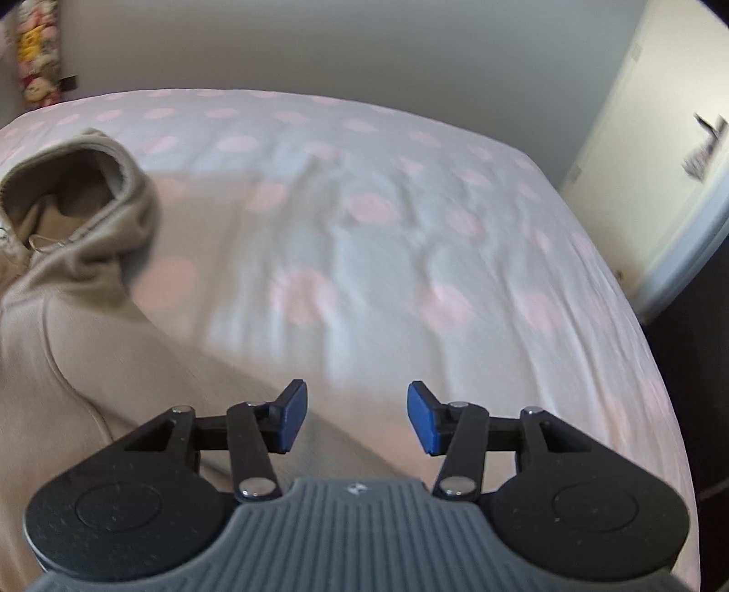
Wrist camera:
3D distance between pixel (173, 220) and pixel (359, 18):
1.301 metres.
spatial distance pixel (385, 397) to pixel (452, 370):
0.077 metres.
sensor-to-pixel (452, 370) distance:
0.326 metres.
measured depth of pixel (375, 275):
0.385 metres.
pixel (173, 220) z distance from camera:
0.377 metres.
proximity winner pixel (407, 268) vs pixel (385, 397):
Pixel (385, 397).
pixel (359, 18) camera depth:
1.047 metres.
